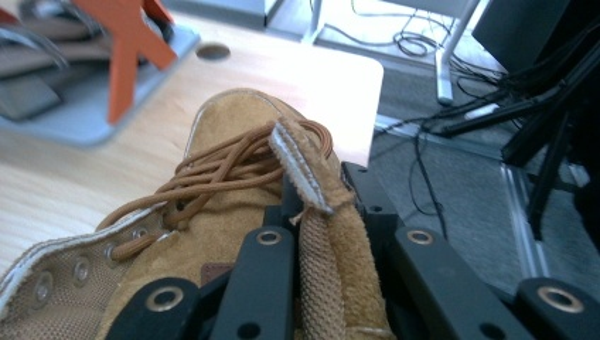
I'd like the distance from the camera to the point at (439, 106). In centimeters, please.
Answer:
145.8 cm.
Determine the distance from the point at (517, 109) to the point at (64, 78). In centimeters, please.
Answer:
131.6 cm.
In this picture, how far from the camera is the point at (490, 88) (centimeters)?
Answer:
161.8 cm.
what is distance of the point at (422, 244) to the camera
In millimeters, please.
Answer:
71 mm.
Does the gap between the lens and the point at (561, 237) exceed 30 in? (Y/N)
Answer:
Y.
